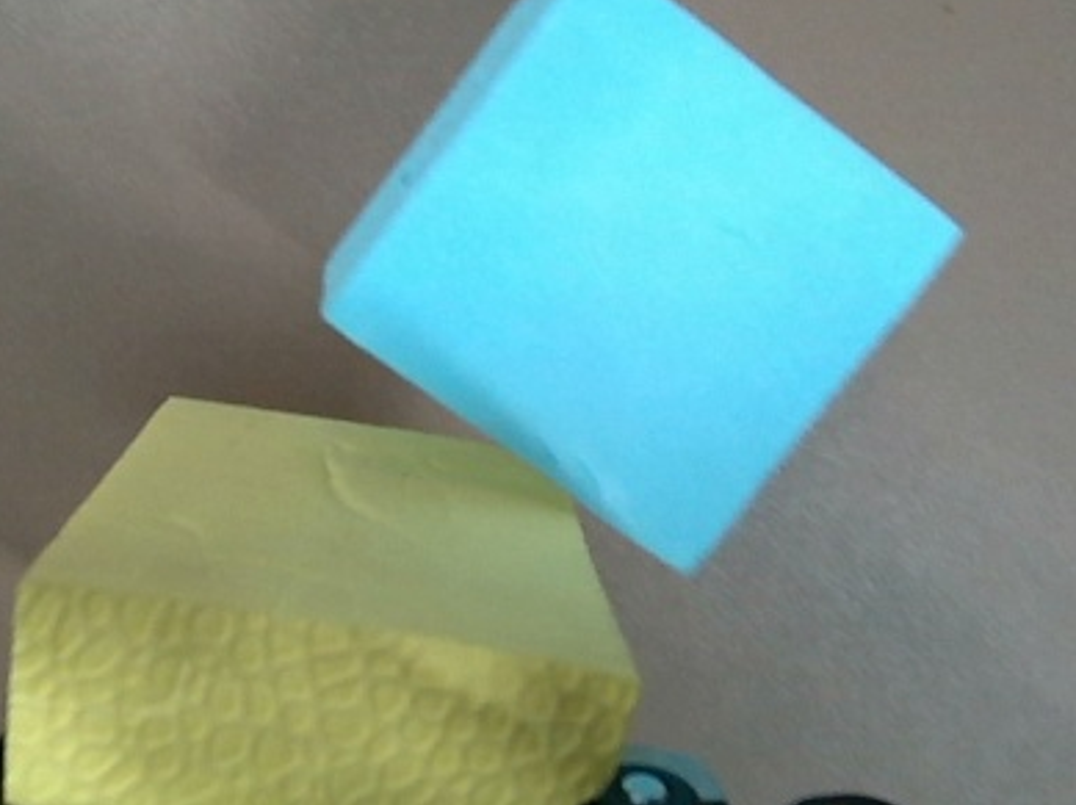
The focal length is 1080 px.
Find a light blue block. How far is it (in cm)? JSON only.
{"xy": [629, 258], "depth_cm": 13.3}
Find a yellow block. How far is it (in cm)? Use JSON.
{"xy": [327, 687], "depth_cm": 10.1}
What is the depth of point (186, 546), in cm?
11.1
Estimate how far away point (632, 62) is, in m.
0.13
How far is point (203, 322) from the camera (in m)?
0.20
